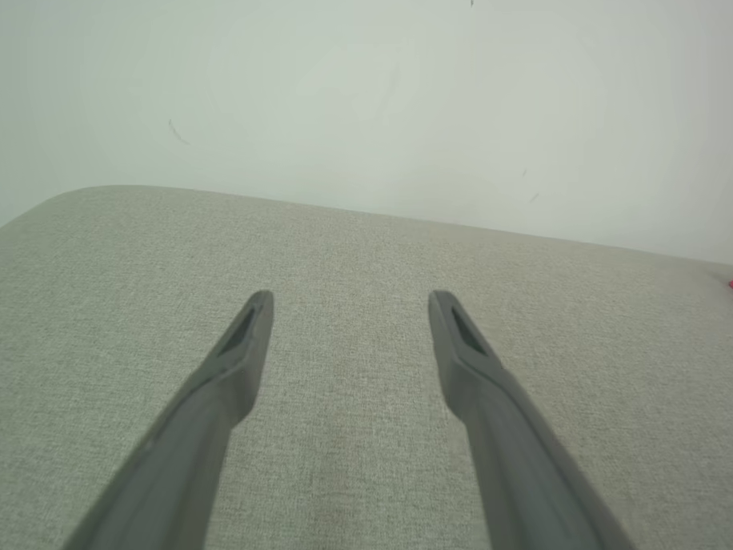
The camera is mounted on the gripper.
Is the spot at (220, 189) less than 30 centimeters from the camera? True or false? false
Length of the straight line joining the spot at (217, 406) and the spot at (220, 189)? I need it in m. ~0.585 meters
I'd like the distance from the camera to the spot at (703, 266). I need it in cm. ~49.2 centimeters
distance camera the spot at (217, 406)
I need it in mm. ~73 millimeters
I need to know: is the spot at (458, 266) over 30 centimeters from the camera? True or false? true
